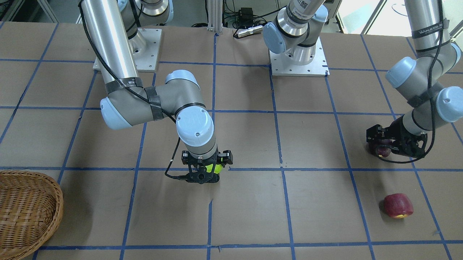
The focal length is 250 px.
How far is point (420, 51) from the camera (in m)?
0.685
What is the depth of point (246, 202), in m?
0.803
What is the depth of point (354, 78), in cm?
109.1
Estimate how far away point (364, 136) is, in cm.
94.6
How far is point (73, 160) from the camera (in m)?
0.844
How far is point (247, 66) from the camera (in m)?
1.093
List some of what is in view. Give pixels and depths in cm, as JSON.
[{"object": "dark red apple", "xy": [373, 146], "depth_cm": 87.7}, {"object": "green apple", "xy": [209, 167], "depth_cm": 64.9}, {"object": "silver flashlight", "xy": [250, 31], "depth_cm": 118.6}, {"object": "bright red apple", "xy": [398, 206], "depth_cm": 75.5}, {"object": "aluminium frame post", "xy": [215, 7], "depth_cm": 108.6}, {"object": "wicker basket", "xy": [32, 204], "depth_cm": 75.2}]
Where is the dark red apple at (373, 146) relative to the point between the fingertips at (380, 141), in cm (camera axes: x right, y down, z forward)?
-2.5, 1.8, 0.3
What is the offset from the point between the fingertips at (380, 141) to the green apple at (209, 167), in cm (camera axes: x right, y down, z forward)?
-57.3, 5.7, -22.6
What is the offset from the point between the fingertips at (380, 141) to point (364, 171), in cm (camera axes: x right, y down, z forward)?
-5.6, 10.3, 0.0
